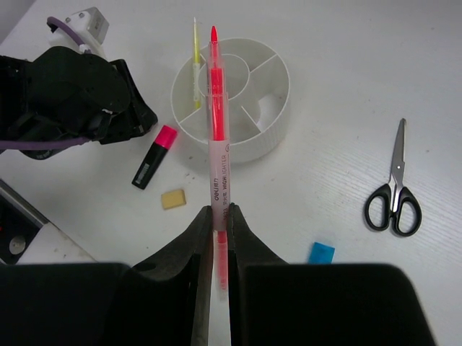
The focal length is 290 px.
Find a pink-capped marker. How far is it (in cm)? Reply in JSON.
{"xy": [164, 140], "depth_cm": 43.6}
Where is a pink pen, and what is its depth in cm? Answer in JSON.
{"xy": [219, 124], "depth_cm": 12.0}
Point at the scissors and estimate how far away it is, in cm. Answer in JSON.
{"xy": [393, 192], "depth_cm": 35.7}
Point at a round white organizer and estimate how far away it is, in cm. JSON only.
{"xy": [255, 71], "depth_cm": 34.7}
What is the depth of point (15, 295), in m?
0.031
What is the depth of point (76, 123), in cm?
25.3
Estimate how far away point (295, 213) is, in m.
0.380
